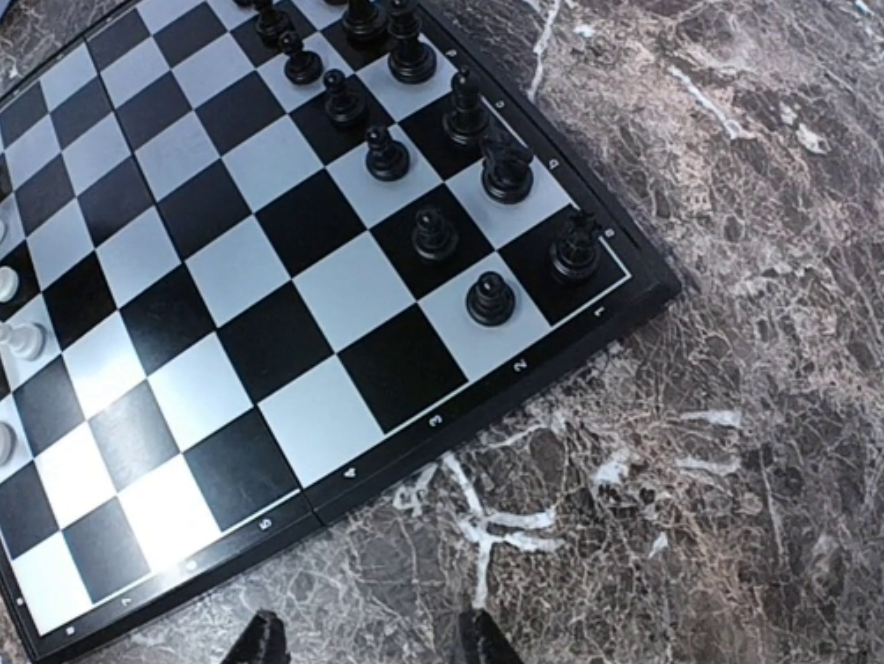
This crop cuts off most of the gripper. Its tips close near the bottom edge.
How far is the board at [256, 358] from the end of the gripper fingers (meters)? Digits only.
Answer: 0.12
